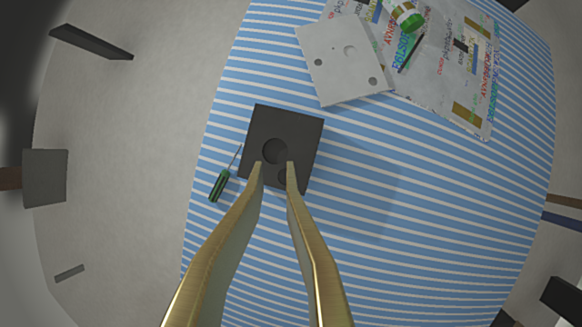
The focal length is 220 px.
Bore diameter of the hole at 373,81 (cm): 2
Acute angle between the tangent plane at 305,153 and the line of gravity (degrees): 90
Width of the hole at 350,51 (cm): 3
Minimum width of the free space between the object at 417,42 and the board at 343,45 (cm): 3
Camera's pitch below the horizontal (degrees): 82
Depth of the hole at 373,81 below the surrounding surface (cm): 1
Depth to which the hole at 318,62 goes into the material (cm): 1
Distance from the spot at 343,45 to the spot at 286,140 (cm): 22
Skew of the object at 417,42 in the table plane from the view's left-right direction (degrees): 53
